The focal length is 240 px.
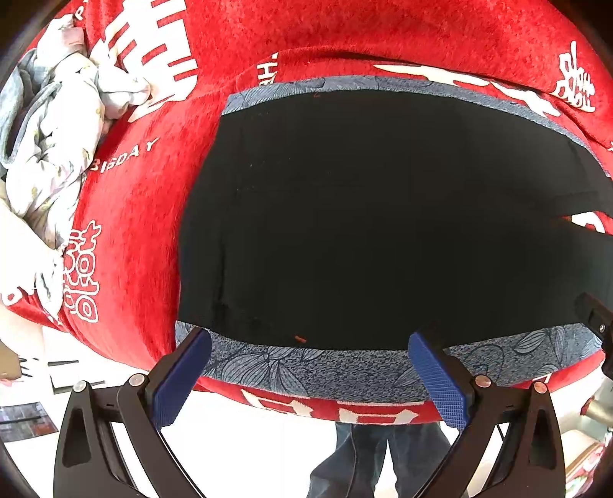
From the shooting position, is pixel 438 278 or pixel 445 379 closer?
pixel 445 379

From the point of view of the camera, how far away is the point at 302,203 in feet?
0.65

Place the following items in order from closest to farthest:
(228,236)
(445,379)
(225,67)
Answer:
(445,379) < (228,236) < (225,67)

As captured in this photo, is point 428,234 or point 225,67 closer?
point 428,234

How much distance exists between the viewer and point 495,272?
152 millimetres

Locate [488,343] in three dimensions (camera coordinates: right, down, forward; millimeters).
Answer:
(152, 73, 144)

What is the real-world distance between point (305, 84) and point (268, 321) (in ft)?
0.91

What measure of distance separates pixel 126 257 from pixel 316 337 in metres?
0.28

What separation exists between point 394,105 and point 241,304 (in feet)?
0.85

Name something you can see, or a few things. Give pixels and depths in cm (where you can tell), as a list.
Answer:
- pants (364, 230): 18.3 cm
- crumpled pale quilt (50, 145)

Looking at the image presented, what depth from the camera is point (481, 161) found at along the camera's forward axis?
17.2 cm

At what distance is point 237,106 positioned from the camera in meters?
0.26

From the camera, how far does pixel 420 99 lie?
20.4cm

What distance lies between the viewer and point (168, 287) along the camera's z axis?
24.9cm

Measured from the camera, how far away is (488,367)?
14.0cm

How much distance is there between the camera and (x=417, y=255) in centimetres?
17.0

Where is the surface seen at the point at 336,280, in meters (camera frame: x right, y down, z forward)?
(0.022, 0.018, 0.181)

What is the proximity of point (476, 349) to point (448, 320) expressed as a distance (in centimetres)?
4.0
